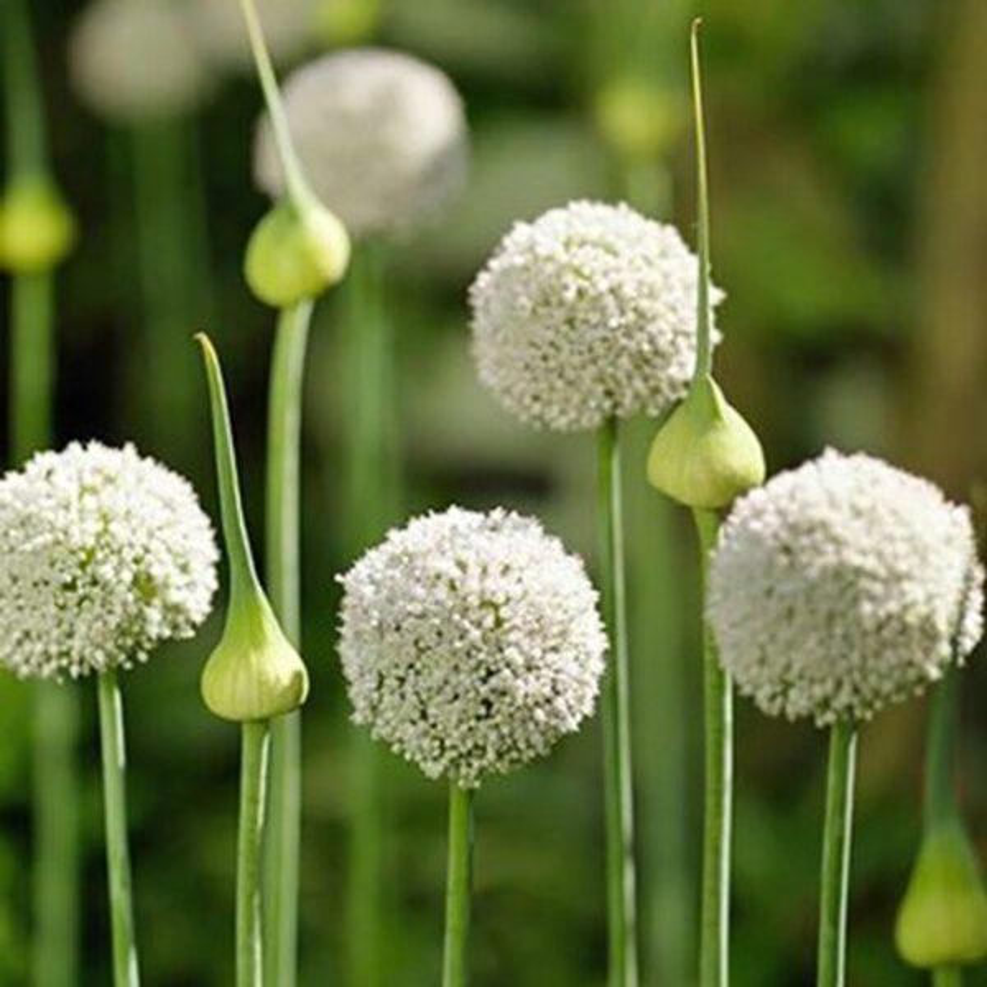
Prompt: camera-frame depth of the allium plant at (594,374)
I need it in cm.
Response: ~106.0cm

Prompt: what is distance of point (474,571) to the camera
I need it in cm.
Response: ~97.8cm

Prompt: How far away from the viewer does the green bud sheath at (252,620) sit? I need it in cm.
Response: ~98.7cm

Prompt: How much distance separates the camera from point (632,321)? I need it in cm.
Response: ~106.4cm

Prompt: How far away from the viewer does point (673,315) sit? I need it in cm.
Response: ~107.0cm

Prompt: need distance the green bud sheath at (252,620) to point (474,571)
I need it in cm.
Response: ~5.5cm

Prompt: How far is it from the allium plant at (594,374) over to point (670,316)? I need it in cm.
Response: ~2.6cm

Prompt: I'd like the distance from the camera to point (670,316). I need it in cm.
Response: ~106.8cm

